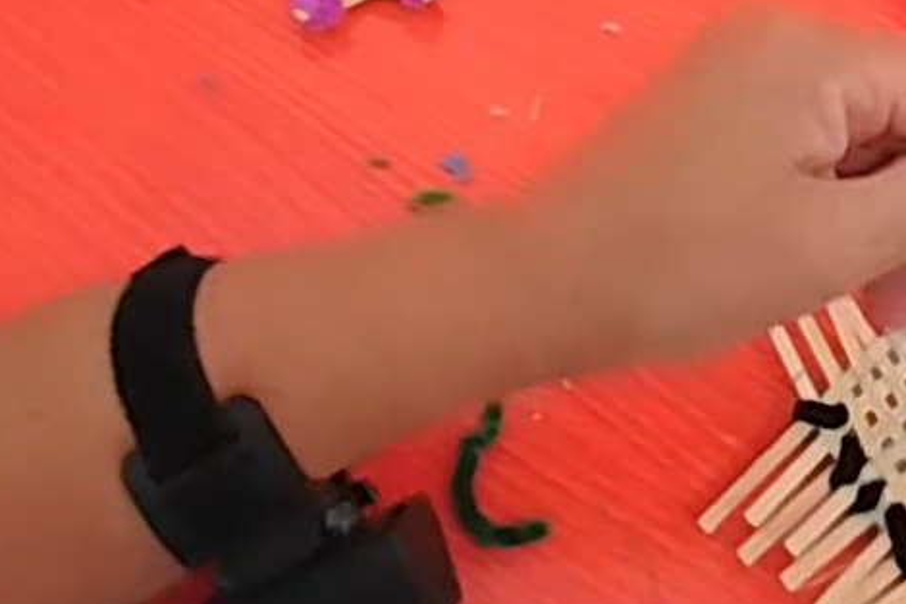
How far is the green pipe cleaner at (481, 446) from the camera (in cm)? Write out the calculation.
Opposite edges: (488, 405), (542, 542)
Actual size ≈ 4.4 cm
Size in the image = √((542 - 488)² + (542 - 405)²) = 147 px
Focal length ≈ 1280 px
Distance = focal length · actual size / size in the image = 1280 · 4.4 / 147 = 38.3 cm
